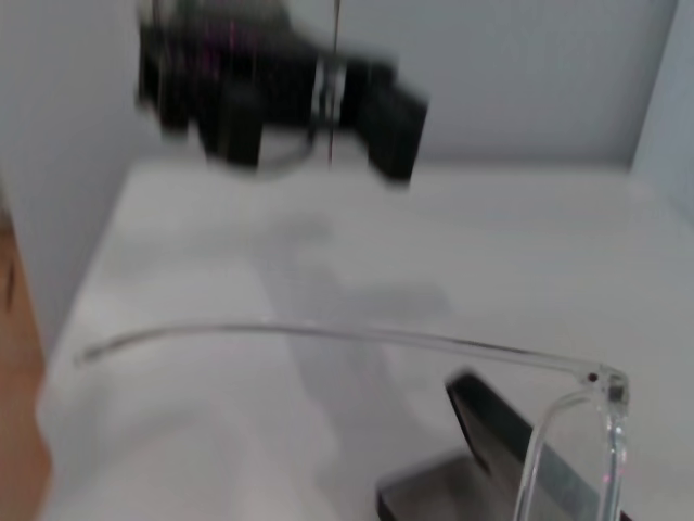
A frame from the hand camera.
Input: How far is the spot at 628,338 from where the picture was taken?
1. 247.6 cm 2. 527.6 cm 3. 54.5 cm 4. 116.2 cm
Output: 3. 54.5 cm
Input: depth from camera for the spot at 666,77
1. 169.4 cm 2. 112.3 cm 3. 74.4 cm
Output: 3. 74.4 cm
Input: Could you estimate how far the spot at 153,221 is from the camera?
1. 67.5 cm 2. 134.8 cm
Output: 1. 67.5 cm
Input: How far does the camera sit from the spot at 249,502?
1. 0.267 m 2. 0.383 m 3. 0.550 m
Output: 2. 0.383 m
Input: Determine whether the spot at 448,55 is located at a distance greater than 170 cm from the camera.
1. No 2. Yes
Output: 1. No
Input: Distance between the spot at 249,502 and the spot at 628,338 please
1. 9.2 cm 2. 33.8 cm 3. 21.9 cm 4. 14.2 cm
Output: 2. 33.8 cm
